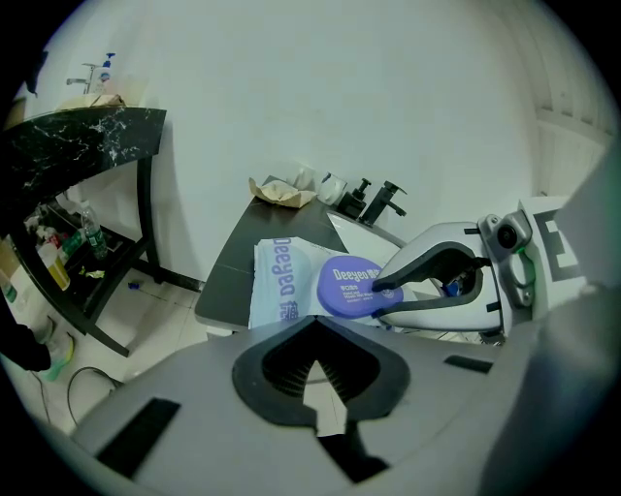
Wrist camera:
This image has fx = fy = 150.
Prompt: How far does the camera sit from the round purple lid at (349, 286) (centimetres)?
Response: 12.8 centimetres

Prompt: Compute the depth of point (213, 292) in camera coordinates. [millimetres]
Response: 92 millimetres

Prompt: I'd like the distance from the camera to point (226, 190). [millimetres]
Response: 446 millimetres

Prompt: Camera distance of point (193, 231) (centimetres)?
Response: 51.1 centimetres

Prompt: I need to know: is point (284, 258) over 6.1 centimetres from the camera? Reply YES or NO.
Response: YES

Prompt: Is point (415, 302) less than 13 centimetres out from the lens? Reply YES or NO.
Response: YES

